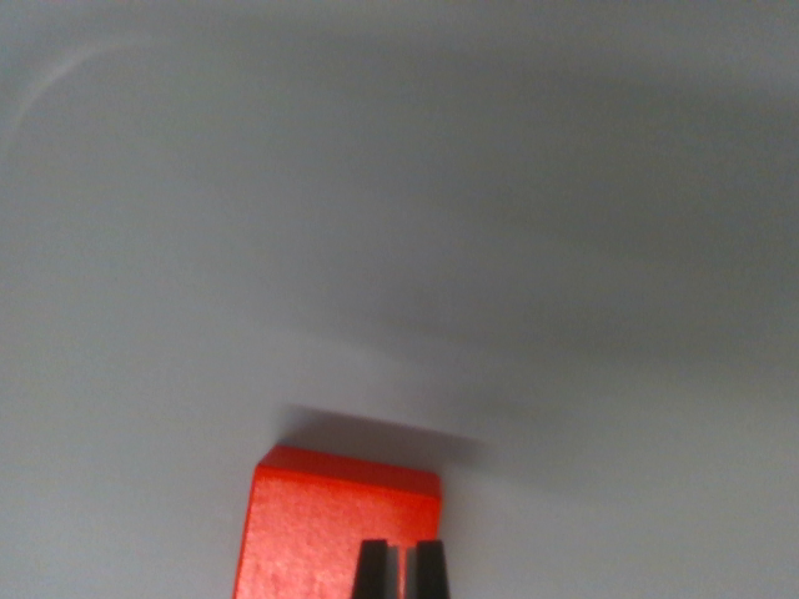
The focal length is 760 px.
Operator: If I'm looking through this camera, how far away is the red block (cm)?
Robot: 17.2 centimeters.
